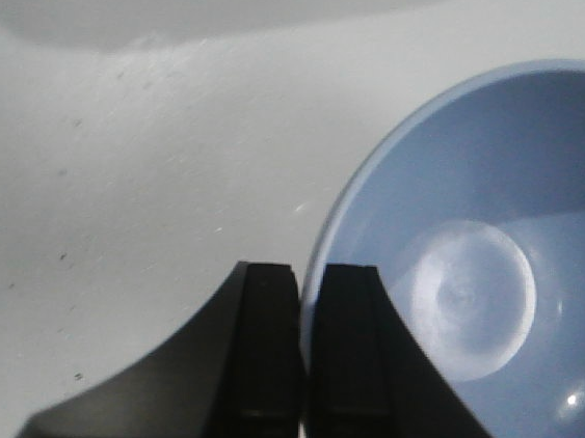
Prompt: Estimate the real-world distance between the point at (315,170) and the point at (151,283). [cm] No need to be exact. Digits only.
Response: 9

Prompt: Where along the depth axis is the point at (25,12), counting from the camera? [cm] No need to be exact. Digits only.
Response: 24

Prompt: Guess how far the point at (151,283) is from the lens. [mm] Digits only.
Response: 241

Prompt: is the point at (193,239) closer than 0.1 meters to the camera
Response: no

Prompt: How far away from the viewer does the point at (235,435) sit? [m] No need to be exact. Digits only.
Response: 0.08

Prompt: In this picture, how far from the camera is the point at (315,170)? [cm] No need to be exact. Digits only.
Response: 25

